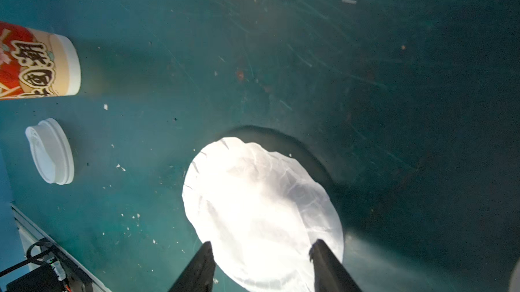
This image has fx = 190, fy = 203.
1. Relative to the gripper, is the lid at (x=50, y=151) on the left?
yes
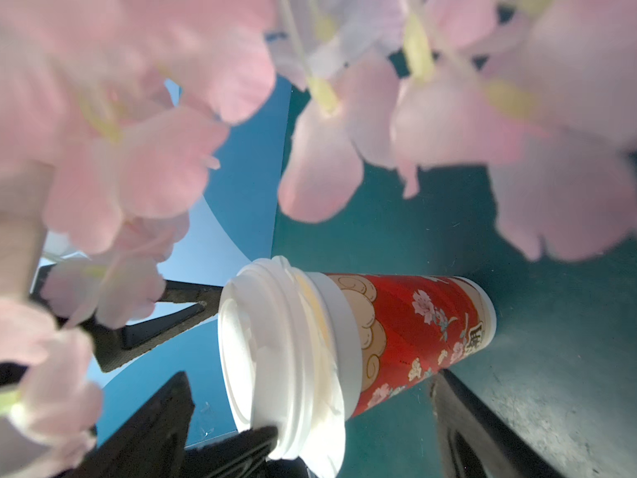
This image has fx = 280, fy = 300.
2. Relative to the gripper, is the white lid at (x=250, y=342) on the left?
yes
